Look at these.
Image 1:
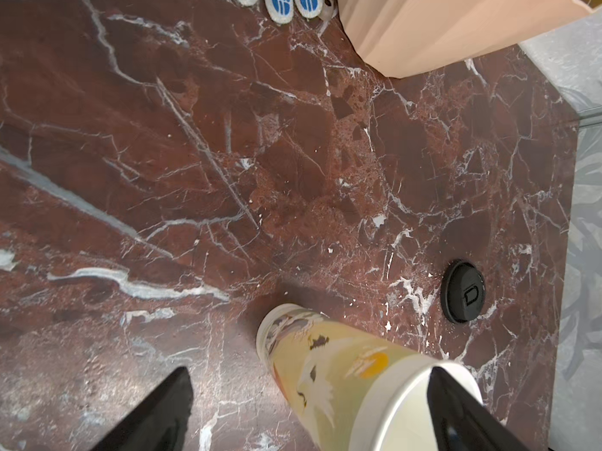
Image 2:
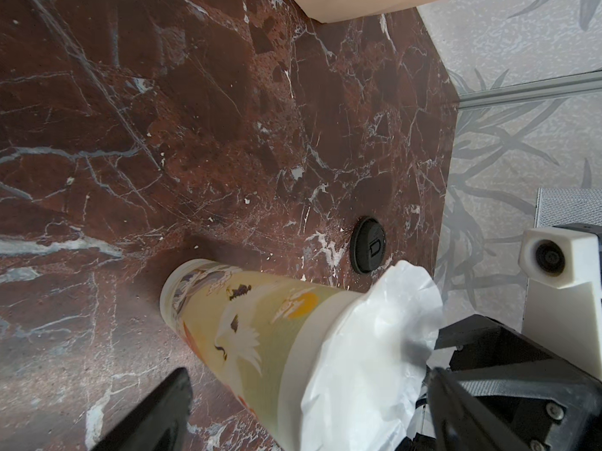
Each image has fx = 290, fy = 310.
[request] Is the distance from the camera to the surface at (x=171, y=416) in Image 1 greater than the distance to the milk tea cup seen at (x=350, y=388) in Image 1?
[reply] No
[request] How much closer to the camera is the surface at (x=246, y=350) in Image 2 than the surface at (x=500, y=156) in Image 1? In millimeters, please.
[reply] 332 millimetres
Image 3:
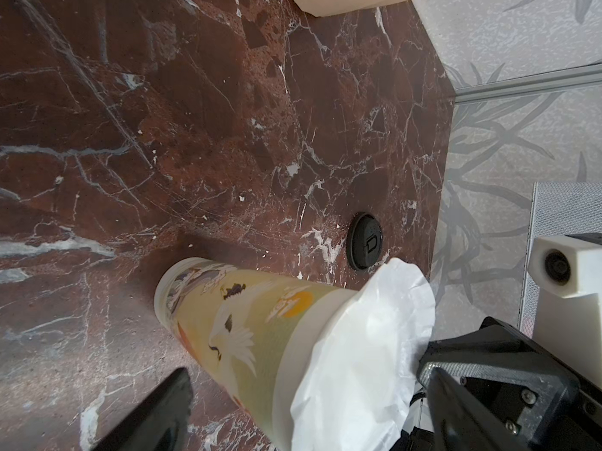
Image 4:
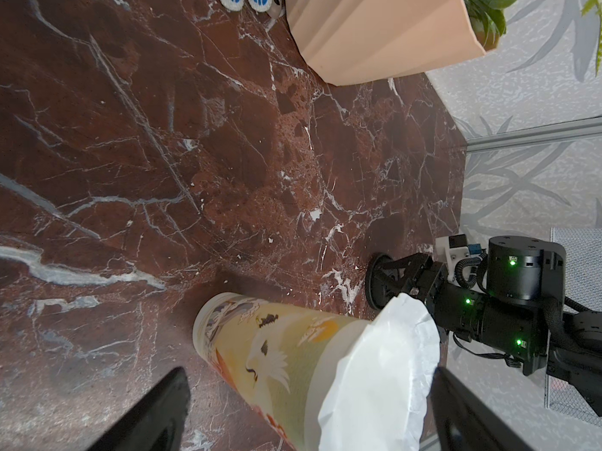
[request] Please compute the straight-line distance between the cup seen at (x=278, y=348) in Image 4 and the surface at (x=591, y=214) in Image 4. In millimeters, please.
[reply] 848 millimetres
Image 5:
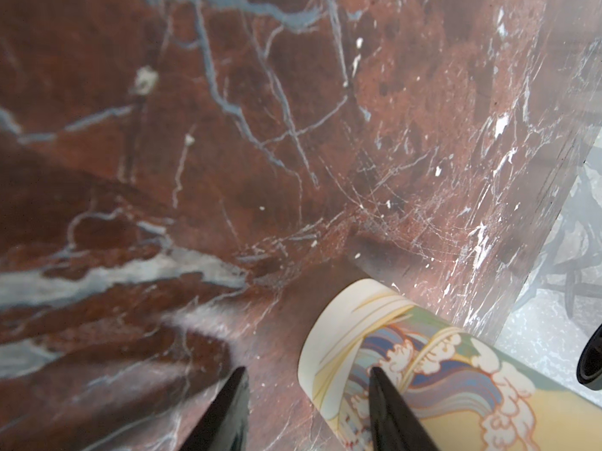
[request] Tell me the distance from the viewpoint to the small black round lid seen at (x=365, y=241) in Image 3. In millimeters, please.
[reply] 436 millimetres
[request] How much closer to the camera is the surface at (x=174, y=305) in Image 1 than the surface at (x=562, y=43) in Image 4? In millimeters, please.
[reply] 281 millimetres
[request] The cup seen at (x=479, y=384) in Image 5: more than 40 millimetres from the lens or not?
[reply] Yes
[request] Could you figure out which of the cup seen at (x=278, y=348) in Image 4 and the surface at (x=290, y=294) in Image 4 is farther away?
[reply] The surface at (x=290, y=294) in Image 4
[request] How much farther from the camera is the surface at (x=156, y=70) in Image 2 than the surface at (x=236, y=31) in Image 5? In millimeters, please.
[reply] 155 millimetres
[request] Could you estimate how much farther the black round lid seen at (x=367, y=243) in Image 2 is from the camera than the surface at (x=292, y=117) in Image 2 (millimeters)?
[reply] 111 millimetres
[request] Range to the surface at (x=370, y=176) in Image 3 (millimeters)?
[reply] 472 millimetres
